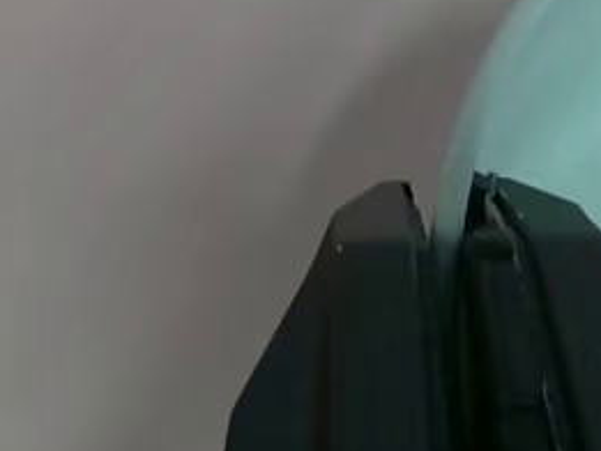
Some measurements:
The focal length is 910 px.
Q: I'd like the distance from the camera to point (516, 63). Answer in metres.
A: The camera is 0.096m from point (516, 63).
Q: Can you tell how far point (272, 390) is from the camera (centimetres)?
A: The depth is 6.7cm.
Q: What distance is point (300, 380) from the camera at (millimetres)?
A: 68mm from the camera.
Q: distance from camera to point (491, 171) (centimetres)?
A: 9.7cm, roughly.
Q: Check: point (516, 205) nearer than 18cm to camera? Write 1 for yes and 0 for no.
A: 1
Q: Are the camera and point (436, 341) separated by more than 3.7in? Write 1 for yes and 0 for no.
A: 0
